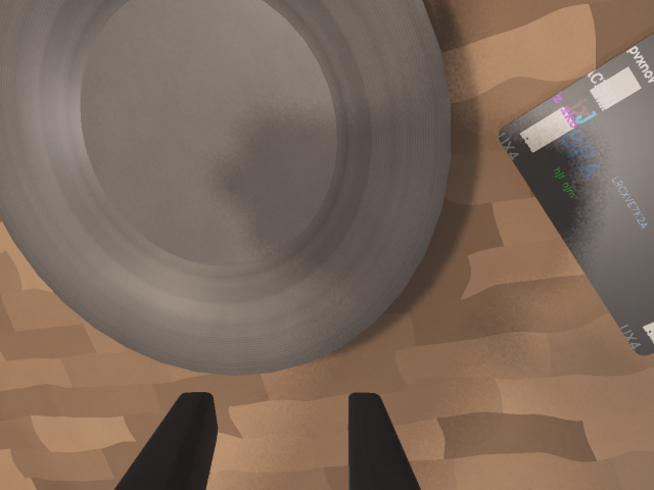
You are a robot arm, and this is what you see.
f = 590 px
Euclidean the plate at <223, 167>–the point at <466, 191> (inches) = 3.3
the plate at <223, 167> camera range (inches) = 8.1
nearer of the point at <149, 295> and the point at <466, 191> = point at <466, 191>
real distance the point at <407, 25> to the point at <446, 468> (inches) = 6.3
the point at <486, 6> distance to camera (inches) = 6.6
depth gap the point at <446, 468> vs the point at <461, 243> (inches) = 1.2
